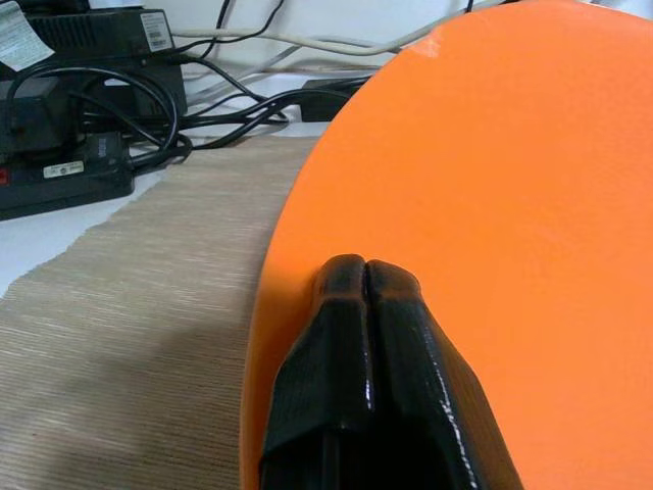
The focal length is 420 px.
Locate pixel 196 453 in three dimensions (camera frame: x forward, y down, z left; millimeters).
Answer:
(130, 65, 42)

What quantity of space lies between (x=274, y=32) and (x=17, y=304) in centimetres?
37.5

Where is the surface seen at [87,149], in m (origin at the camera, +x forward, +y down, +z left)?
(0.304, -0.073, 0.181)

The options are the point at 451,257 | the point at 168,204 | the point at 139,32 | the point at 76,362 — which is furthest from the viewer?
the point at 139,32

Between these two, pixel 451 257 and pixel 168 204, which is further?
pixel 168 204

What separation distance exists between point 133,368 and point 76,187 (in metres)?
0.187

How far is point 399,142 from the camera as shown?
0.395 feet

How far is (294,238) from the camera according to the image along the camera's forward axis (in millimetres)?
105

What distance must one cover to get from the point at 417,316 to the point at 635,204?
0.325ft

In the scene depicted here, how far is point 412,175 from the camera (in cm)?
11.8

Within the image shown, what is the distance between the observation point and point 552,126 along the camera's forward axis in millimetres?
130

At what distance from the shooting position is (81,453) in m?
0.132

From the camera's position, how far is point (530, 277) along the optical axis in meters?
0.112

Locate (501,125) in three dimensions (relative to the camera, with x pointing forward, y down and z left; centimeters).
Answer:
(12.8, -3.8, -5.3)

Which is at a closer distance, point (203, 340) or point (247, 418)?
point (247, 418)

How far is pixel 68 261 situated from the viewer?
229 mm

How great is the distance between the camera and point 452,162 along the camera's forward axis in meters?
0.122

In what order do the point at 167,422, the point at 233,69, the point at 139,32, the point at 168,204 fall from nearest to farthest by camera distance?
the point at 167,422, the point at 168,204, the point at 139,32, the point at 233,69

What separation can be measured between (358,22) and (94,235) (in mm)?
335

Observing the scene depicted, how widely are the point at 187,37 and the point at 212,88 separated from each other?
6.0 centimetres

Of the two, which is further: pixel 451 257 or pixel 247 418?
pixel 451 257

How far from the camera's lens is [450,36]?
0.135 metres

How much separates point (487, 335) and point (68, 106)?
325 mm
